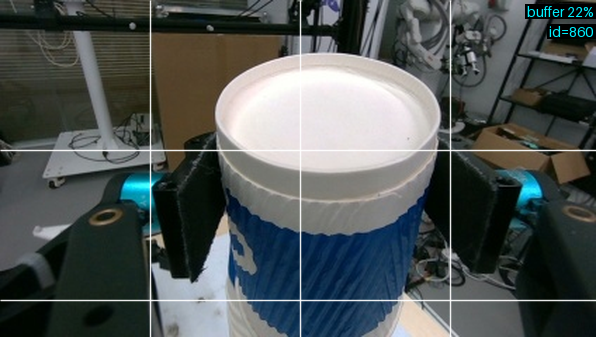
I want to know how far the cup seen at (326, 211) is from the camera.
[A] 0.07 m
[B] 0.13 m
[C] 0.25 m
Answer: A
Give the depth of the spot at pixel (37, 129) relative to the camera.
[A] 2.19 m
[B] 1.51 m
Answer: A
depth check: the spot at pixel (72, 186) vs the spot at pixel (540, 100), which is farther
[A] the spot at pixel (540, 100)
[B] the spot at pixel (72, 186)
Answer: A
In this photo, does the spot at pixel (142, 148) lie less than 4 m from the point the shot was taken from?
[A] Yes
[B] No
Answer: A
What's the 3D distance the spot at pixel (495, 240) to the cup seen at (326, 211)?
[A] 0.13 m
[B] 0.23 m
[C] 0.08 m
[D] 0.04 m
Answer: D
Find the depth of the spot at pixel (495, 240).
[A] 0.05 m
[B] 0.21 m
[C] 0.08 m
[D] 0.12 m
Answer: C
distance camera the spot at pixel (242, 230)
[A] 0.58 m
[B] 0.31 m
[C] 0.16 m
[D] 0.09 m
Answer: D
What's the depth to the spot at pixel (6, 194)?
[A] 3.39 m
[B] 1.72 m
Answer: B
